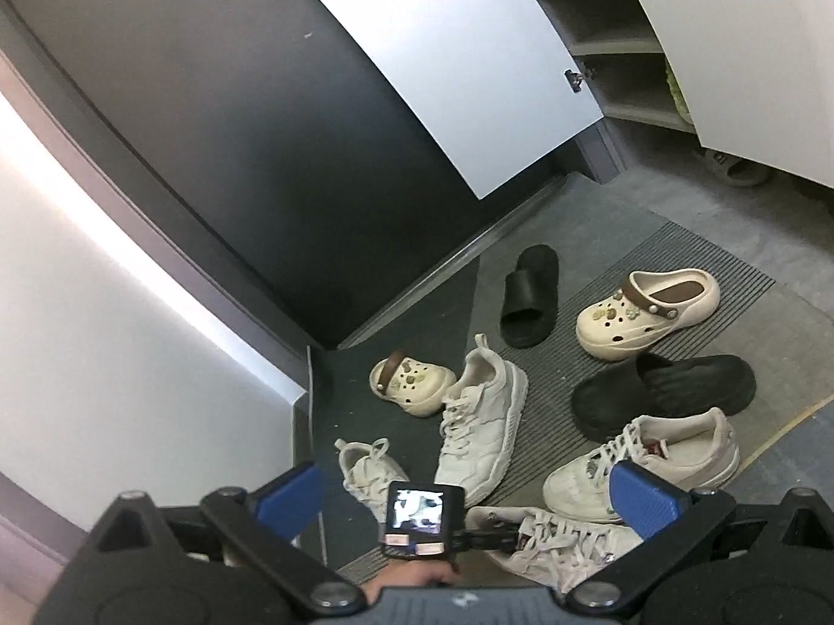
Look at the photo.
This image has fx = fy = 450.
To tow the white sneaker near 689,451 toward the nearer side edge of the picture, do you pull it right? -> yes
If the white sneaker near 689,451 were pushed toward the right edge of the photo, would it get horizontally farther from the shoe near 484,405? -> yes
With equal real widths, which would appear wider in the image: the black slide near 528,315 or the white sneaker near 689,451? -> the white sneaker
For a time-of-flight sensor at the lens, would the black slide near 528,315 or the white sneaker near 689,451 return its echo later? Answer the black slide near 528,315 or the white sneaker near 689,451. -> the black slide
